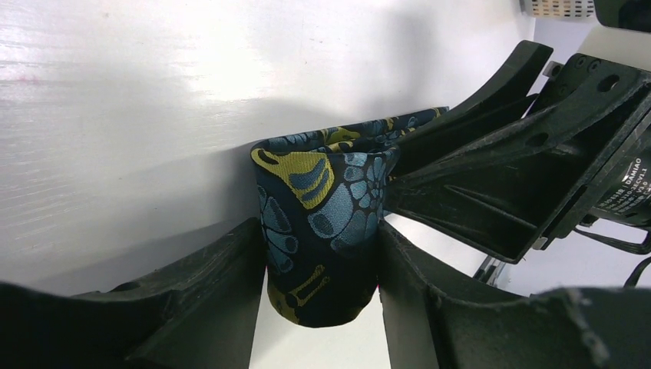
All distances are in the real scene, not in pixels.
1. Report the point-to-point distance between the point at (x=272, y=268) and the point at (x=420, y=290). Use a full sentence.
The Euclidean distance from the point at (x=272, y=268) to the point at (x=420, y=290) measures 7.1 cm.
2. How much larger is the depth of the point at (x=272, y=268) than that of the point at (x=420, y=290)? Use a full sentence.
The distance from the camera to the point at (x=272, y=268) minus the distance to the point at (x=420, y=290) comes out to 5.6 cm.
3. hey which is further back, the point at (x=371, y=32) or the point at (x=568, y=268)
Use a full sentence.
Measured from the camera, the farther of the point at (x=371, y=32) and the point at (x=568, y=268) is the point at (x=568, y=268).
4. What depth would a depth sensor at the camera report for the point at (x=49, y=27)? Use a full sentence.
Measured from the camera, the point at (x=49, y=27) is 8.8 cm away.
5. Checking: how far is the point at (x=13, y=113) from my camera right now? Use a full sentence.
From the viewpoint of this photo, the point at (x=13, y=113) is 8.5 cm away.
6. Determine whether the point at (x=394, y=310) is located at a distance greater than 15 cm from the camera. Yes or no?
no
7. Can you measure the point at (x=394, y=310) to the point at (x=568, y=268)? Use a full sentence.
A straight line from the point at (x=394, y=310) to the point at (x=568, y=268) would be 81.1 cm long.
